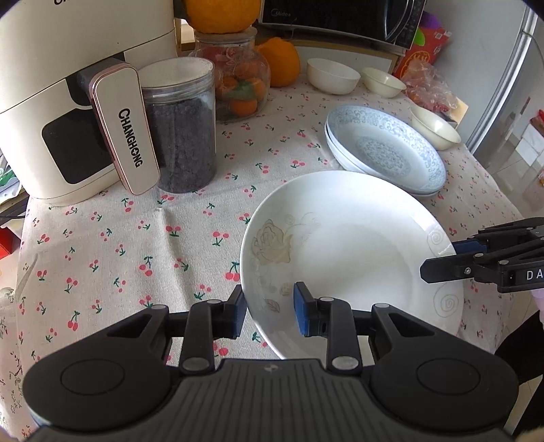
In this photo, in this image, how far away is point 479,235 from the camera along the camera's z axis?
0.588 ft

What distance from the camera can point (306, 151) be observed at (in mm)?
305

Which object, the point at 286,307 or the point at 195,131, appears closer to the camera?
the point at 286,307

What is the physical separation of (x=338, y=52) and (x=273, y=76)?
24.6 cm

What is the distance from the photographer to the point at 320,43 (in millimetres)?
454

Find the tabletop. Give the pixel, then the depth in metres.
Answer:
(143,238), 0.210 metres

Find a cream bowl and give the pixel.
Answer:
(384,82)

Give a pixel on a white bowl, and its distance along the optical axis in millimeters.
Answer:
[333, 77], 382 millimeters

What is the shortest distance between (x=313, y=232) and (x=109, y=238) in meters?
0.19

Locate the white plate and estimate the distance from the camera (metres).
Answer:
[354, 252], 0.195 metres

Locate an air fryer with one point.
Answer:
(68, 102)

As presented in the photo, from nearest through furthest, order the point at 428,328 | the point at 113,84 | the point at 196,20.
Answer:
the point at 428,328 < the point at 113,84 < the point at 196,20

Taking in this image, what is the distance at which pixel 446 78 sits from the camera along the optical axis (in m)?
0.69

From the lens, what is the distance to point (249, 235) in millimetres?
163

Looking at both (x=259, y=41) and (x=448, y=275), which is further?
(x=259, y=41)

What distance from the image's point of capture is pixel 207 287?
19.4 cm

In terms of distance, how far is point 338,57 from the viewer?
19.64 inches

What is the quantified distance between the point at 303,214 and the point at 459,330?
0.20 metres

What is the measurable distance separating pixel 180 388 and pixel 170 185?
0.22 m

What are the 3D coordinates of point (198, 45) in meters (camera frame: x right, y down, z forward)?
(-0.092, -0.240, 0.253)

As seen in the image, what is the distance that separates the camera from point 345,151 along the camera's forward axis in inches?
9.96

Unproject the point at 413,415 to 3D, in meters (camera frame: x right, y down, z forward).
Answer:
(0.031, 0.040, 0.037)

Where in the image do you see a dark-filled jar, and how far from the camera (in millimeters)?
(180, 126), 185 millimeters
